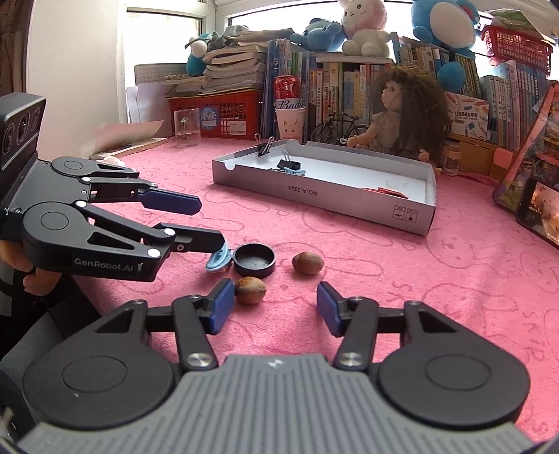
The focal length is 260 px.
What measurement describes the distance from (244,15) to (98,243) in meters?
1.108

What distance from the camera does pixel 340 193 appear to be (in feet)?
0.922

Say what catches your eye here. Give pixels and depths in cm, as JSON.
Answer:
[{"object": "blue clip", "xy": [218, 260], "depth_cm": 19.3}, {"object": "grey box", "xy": [324, 196], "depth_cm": 29.3}, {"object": "nut", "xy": [250, 290], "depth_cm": 16.6}]

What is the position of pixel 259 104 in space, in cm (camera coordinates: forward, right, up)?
(69.6, -4.8, 33.9)

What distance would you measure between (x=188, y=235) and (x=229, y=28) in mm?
894

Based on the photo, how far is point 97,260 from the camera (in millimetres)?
112

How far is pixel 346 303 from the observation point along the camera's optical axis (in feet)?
0.330

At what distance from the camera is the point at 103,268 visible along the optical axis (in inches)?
4.56

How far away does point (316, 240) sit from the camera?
0.245m

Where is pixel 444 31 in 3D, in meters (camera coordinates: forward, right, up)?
(0.415, 0.423, 0.479)

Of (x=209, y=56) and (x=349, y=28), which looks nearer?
(x=349, y=28)

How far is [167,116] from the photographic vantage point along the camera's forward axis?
2.786ft

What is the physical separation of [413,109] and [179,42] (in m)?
0.904

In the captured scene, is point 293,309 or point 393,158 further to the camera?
point 393,158

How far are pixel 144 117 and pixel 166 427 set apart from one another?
95.0cm

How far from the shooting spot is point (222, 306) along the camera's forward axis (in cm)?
11.0

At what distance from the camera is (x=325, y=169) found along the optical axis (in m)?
0.453
